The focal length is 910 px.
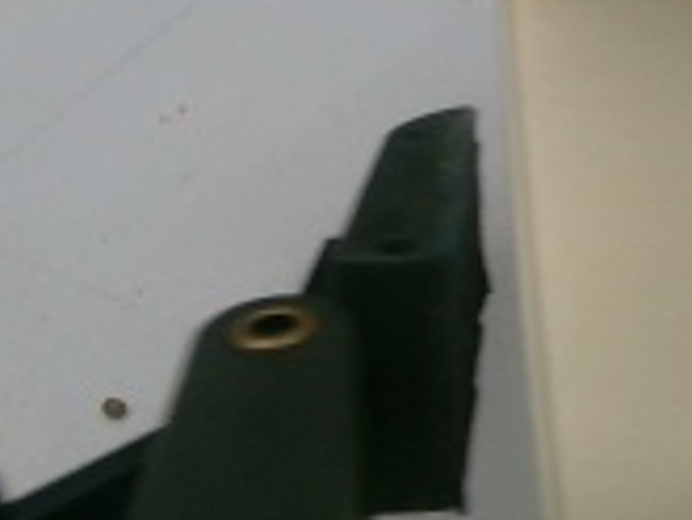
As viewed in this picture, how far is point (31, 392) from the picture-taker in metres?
0.24

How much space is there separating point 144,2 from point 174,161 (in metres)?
0.09

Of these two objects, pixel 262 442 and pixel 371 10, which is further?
pixel 371 10

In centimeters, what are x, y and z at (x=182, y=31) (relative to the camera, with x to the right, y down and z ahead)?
(-5.4, -7.8, 33.2)

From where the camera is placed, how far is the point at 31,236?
0.28 metres

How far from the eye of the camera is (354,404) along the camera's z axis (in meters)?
0.07

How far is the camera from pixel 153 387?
9.18 inches

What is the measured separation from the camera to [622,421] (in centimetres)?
6.6

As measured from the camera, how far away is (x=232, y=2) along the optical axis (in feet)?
1.12

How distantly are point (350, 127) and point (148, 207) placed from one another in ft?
0.20

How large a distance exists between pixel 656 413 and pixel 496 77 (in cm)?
23.7

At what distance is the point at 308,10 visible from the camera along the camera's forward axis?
331 millimetres

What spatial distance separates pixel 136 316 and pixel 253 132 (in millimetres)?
72

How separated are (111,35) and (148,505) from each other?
11.58 inches

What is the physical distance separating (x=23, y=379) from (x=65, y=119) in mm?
98

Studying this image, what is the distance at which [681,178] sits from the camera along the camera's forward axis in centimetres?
7.6

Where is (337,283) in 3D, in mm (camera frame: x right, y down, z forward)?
(0, 2, 85)

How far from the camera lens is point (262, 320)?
0.08m

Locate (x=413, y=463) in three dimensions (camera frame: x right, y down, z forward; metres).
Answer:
(0.006, 0.019, 0.086)

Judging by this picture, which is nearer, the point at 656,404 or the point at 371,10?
the point at 656,404
